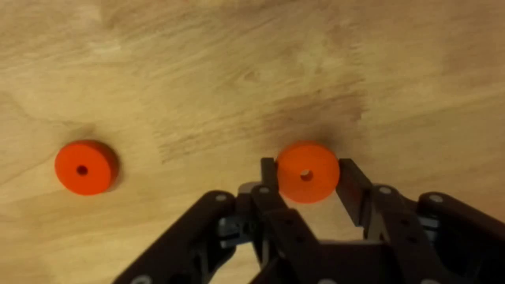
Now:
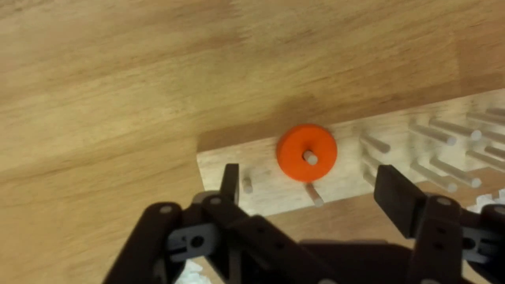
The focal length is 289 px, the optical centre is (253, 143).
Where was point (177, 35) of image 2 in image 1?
hidden
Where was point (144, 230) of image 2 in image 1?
on the gripper
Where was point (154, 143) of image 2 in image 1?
hidden
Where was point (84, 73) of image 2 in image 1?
hidden
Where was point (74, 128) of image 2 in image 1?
hidden
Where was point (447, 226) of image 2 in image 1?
on the gripper
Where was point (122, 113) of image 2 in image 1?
hidden
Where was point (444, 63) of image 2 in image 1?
out of view
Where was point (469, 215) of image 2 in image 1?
on the gripper
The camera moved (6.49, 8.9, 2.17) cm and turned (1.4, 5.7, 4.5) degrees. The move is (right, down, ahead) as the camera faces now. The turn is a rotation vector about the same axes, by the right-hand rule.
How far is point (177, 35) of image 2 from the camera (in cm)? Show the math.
In image 1: hidden, so can't triangulate
Depth by eye ≈ 17.0 cm
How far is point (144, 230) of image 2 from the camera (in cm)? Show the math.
In image 1: it moves with the camera, so can't triangulate
Depth by eye ≈ 9.8 cm
